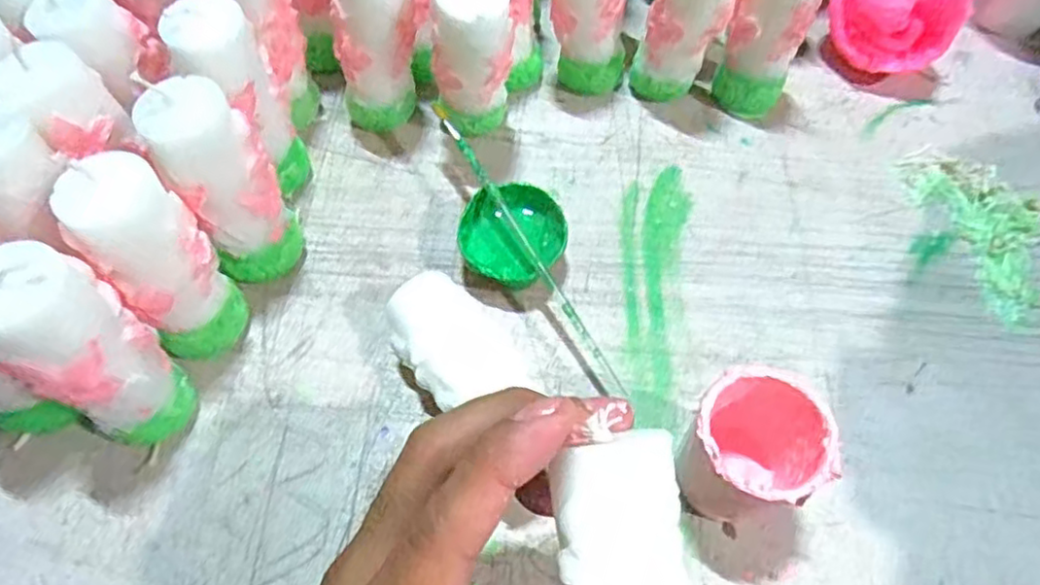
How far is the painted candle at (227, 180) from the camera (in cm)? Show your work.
Edge pixels: (160, 82), (287, 273)
True size: about 10.7 cm
Apparent size = sqrt((287 - 160)^2 + (273 - 82)^2) = 229 px
Focal length: about 680 px
Distance from the camera = focal length * true size / apparent size = 680 * 10.7 / 229 = 31.8 cm
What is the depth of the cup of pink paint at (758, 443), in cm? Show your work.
Edge pixels: (676, 458), (841, 457)
True size: about 6.7 cm
Apparent size = sqrt((841 - 676)^2 + (458 - 457)^2) = 165 px
Distance from the camera = focal length * true size / apparent size = 680 * 6.7 / 165 = 27.6 cm
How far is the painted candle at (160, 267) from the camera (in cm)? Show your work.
Edge pixels: (69, 165), (238, 341)
True size: about 10.5 cm
Apparent size = sqrt((238 - 69)^2 + (341 - 165)^2) = 244 px
Distance from the camera = focal length * true size / apparent size = 680 * 10.5 / 244 = 29.3 cm
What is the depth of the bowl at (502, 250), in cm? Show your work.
Edge pixels: (456, 235), (568, 235)
True size: about 5.8 cm
Apparent size = 568 - 456 = 112 px
Distance from the camera = focal length * true size / apparent size = 680 * 5.8 / 112 = 35.2 cm
